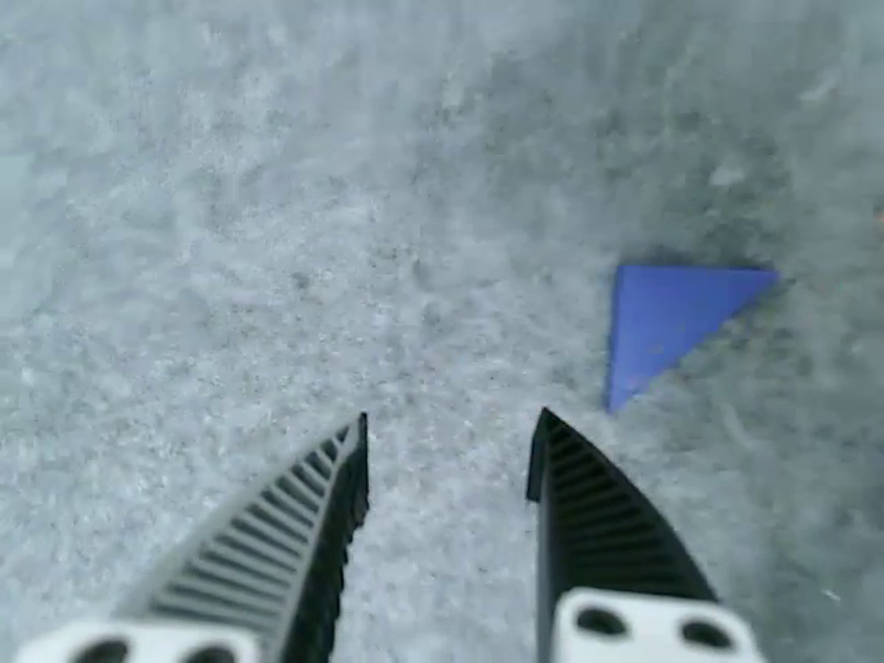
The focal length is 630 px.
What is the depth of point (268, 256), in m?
0.205
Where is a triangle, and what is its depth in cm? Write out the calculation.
Position in the image: (670, 325)
Edges: (632, 265), (695, 345)
Apparent size = sqrt((695 - 632)**2 + (345 - 265)**2) = 102 px
Physical size ~ 3.3 cm
Depth = focal length * physical size / apparent size = 630 * 3.3 / 102 = 20.4 cm
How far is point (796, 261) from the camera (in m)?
0.197
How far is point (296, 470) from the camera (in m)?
0.103
